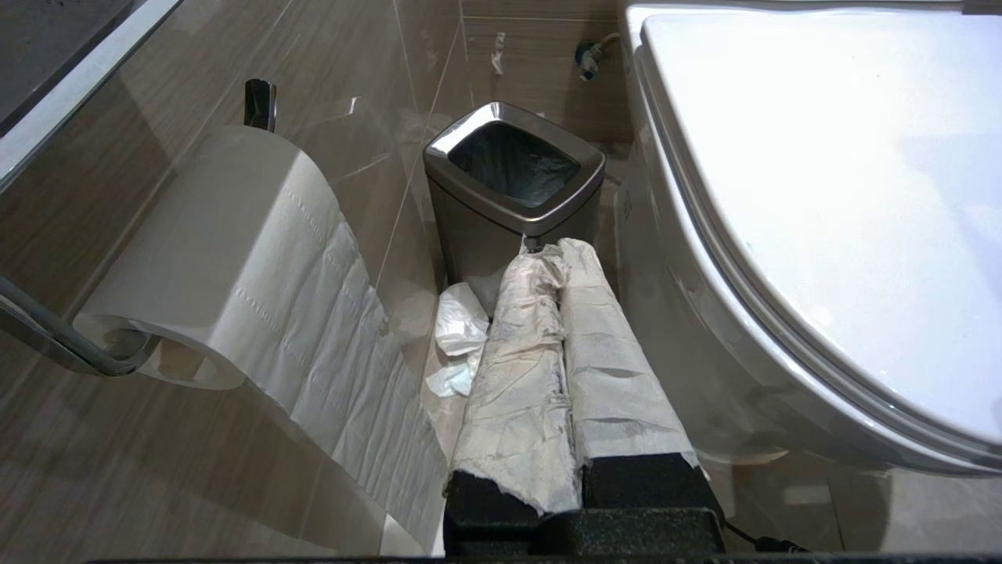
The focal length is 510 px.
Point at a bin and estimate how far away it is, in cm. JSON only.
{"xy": [517, 175], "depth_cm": 79.1}
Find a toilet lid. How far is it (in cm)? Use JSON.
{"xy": [826, 108], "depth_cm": 47.9}
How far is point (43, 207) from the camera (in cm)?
22.1
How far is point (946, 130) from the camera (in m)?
0.456
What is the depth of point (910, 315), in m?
0.357
